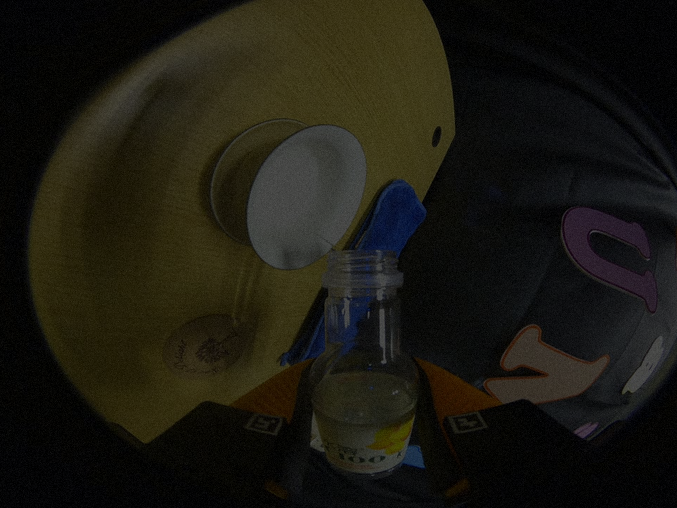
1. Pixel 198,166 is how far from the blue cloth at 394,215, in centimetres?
28.4
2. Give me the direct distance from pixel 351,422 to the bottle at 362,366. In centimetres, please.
3.7
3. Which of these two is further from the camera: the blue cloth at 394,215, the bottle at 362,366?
blue cloth
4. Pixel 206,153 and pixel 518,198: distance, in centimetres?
55.1
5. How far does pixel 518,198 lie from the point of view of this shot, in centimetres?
37.2
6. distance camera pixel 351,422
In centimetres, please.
8.4
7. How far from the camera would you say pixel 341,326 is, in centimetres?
10.4
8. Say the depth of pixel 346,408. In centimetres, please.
8.8
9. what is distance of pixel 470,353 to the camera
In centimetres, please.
37.2
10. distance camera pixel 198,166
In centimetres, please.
11.3
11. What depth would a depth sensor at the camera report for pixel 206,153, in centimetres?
11.3
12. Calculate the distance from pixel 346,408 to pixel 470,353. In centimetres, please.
42.0
